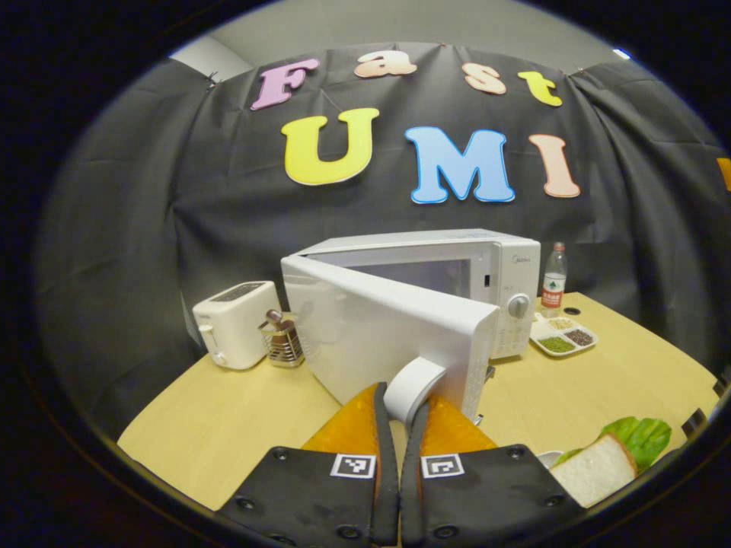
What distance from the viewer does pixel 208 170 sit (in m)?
0.722

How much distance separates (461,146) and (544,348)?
0.733 meters

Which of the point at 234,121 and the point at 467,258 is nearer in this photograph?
the point at 467,258

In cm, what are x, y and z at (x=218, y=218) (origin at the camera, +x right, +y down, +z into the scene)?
(-54.2, -22.6, 75.0)

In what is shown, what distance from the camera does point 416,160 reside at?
69.4cm

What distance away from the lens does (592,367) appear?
0.942ft

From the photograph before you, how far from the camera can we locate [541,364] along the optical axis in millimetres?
359

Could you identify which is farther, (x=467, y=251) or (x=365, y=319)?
(x=467, y=251)

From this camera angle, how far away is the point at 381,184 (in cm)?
72.1

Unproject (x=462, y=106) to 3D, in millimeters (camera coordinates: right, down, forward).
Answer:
(320, -690, 626)

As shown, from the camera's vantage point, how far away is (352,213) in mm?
745

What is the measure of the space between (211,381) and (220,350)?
9.0 cm

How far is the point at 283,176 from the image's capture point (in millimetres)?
717

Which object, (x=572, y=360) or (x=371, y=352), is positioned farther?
(x=572, y=360)

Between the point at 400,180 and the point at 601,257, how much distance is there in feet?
2.920

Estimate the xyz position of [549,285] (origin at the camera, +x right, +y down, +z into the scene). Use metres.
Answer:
(0.490, 0.034, 0.518)

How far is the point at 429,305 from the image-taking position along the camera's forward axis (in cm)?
12.7

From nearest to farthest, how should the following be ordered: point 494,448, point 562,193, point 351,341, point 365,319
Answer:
point 494,448, point 365,319, point 351,341, point 562,193

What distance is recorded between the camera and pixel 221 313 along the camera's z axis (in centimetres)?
43.1

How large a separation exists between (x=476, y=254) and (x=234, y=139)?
0.961 m

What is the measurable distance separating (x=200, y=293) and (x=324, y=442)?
3.269ft

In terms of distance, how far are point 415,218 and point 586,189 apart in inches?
29.55

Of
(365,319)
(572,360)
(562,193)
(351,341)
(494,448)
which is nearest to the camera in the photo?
(494,448)
